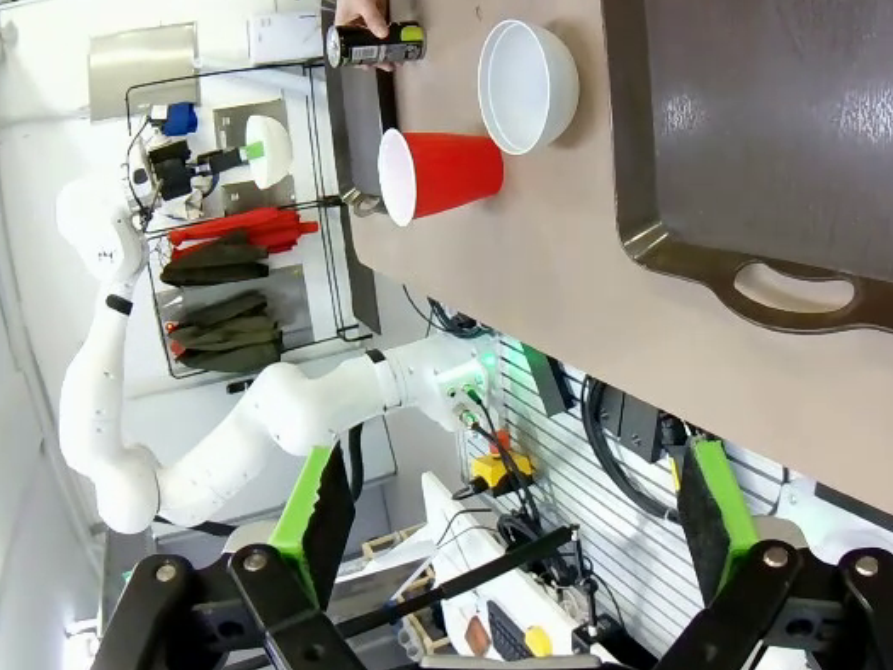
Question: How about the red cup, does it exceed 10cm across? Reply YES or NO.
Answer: NO

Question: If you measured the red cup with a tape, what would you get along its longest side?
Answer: about 13.0cm

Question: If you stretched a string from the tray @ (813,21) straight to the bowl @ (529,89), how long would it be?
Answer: about 29.3cm

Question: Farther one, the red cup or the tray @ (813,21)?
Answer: the red cup

